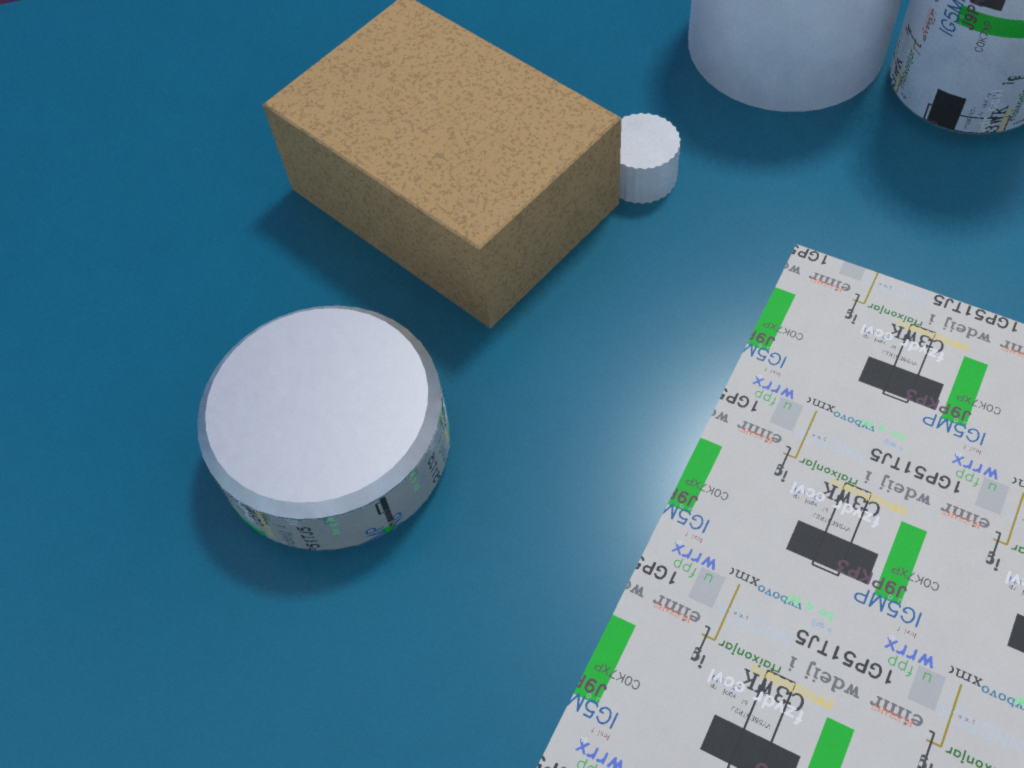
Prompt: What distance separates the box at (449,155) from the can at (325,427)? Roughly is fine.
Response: 114 millimeters

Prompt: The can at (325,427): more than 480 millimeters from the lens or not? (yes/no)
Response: no

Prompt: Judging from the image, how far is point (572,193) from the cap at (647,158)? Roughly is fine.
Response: 44 millimeters

